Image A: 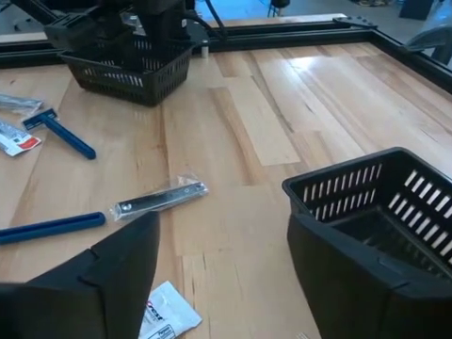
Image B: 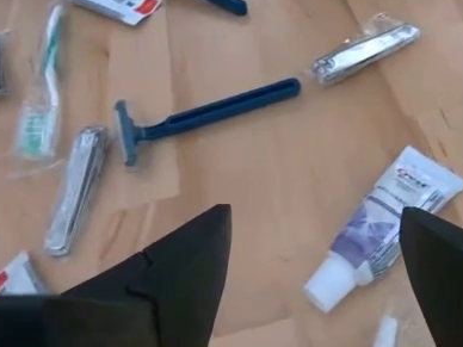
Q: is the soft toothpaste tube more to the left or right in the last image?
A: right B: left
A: A
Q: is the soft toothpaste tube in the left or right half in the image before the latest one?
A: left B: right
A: A
